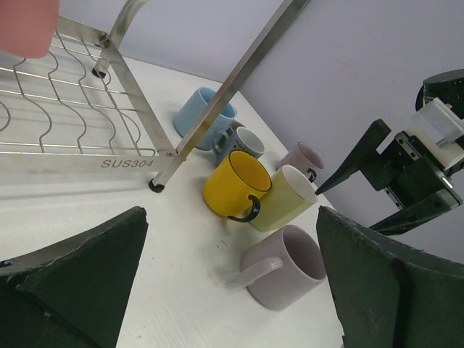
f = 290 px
Q: Output the position of the pale green cup minus the position of the fingertips, along camera axes x right, y down, z forward, in centimetres.
A: [9.3, 1.2, 30.3]
